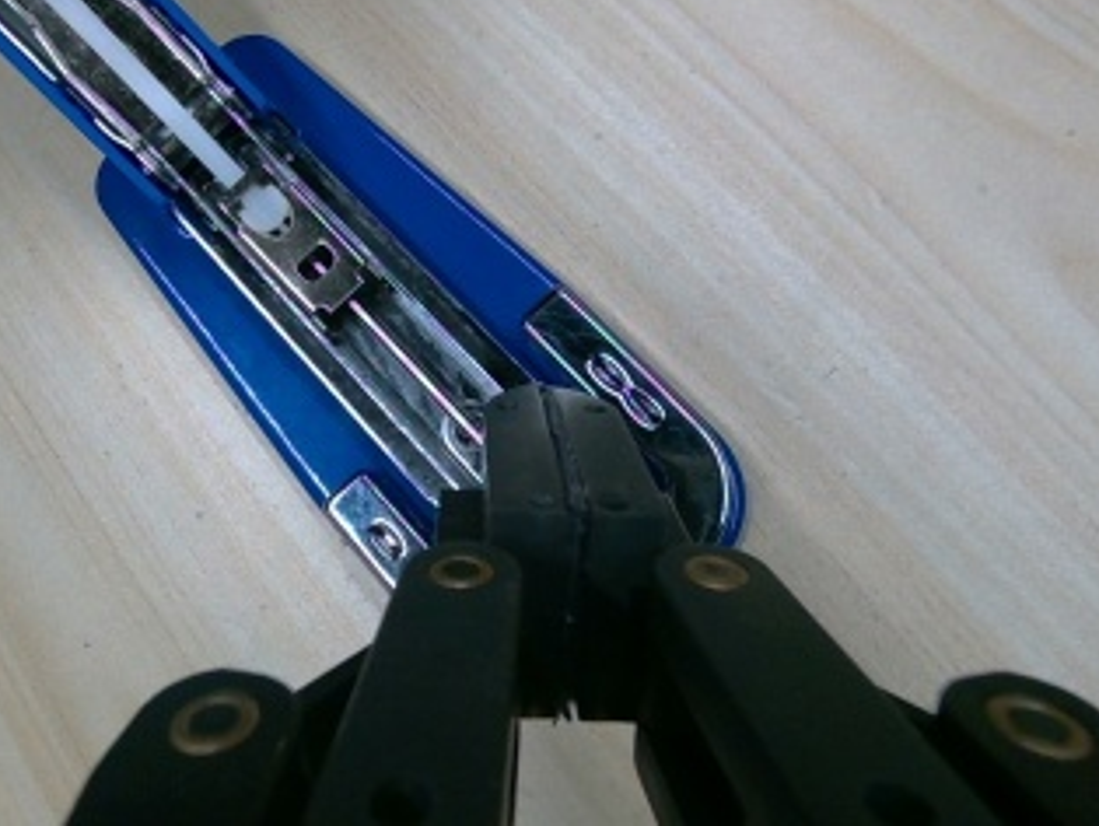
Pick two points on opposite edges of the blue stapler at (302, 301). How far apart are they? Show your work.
Physical size ≈ 5.2 cm
Opposite edges: (229, 377), (429, 171)
Size in pixels = √((429 - 229)² + (377 - 171)²) = 287 px
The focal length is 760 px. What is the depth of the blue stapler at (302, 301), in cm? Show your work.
Depth = focal length · physical size / size in pixels = 760 · 5.2 / 287 = 13.8 cm
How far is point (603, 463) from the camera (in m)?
0.087
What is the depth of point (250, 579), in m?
0.139
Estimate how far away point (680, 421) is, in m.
0.115
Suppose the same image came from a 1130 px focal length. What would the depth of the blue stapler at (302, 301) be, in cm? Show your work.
Depth = focal length · physical size / size in pixels = 1130 · 5.2 / 287 = 20.5 cm
